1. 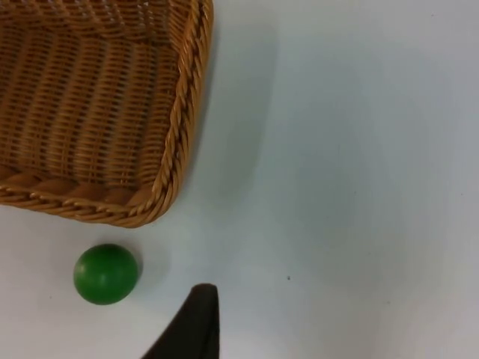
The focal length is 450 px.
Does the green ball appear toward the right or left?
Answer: left
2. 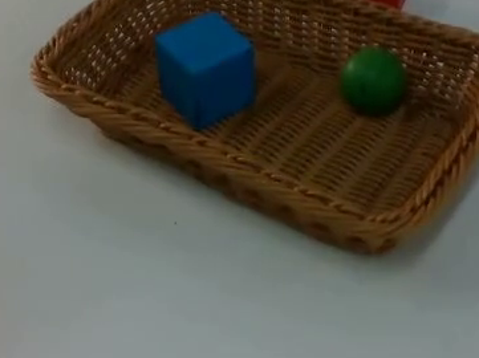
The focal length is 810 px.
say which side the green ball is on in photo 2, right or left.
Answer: right
